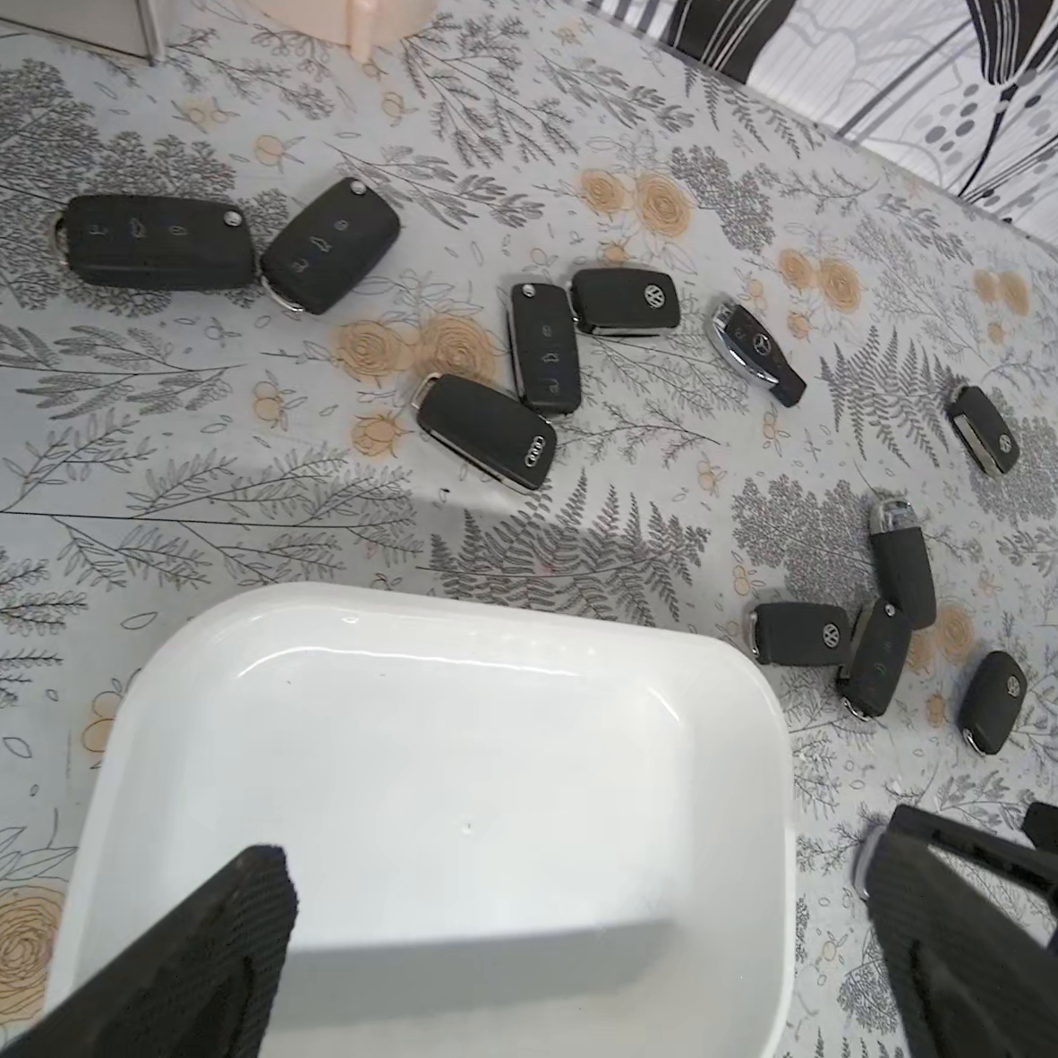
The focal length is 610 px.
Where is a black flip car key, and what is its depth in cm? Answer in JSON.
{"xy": [479, 422], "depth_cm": 28.2}
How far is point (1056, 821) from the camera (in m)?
0.268
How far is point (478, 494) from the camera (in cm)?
29.4
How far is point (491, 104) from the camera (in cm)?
33.9
